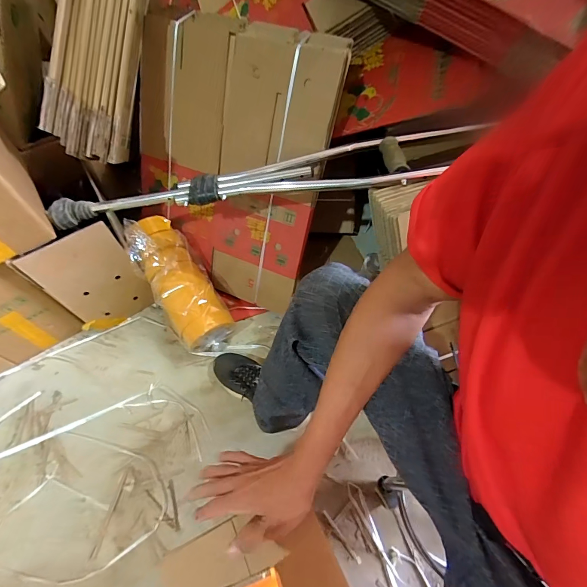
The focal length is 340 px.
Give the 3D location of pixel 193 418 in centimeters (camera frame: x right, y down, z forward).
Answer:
(-24.8, 31.1, 84.9)

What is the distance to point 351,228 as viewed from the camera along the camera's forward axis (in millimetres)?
1092

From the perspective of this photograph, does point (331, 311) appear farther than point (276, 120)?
No

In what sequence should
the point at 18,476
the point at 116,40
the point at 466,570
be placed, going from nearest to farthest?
the point at 466,570
the point at 116,40
the point at 18,476

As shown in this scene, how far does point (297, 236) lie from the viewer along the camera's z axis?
849 mm

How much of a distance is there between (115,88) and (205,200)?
0.320 m

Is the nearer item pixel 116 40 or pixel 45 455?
pixel 116 40

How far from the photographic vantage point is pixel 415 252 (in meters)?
0.313

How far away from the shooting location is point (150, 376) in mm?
909

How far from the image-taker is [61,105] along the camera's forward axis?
28.47 inches

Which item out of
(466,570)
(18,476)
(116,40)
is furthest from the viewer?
(18,476)

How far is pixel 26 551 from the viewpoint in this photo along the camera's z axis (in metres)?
0.726

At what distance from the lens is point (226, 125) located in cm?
85.9

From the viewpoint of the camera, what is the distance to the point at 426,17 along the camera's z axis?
0.652m

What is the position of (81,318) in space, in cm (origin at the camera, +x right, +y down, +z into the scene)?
(-57.0, 6.7, 91.8)

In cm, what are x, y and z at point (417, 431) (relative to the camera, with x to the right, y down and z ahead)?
(16.1, 17.9, 44.3)

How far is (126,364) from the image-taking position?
0.933 m

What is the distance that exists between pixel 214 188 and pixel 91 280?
39.9cm

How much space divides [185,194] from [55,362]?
0.622m

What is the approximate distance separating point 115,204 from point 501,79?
2.583 feet

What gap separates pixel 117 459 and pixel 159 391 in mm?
173

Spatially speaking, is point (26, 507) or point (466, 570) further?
point (26, 507)

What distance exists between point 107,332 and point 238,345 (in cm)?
38.9
